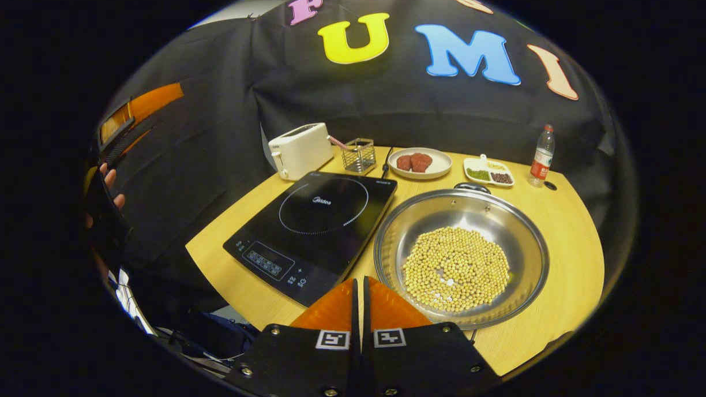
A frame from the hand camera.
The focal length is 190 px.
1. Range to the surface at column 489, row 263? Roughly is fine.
approx. 9 inches
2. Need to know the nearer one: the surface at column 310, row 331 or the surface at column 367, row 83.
the surface at column 310, row 331
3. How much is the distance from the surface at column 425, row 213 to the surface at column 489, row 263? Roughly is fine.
approx. 6 inches
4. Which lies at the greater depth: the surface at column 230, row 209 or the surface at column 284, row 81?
the surface at column 284, row 81
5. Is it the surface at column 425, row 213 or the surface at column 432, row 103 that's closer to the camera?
the surface at column 425, row 213
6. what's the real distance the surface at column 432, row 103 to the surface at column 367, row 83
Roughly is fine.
approx. 11 inches
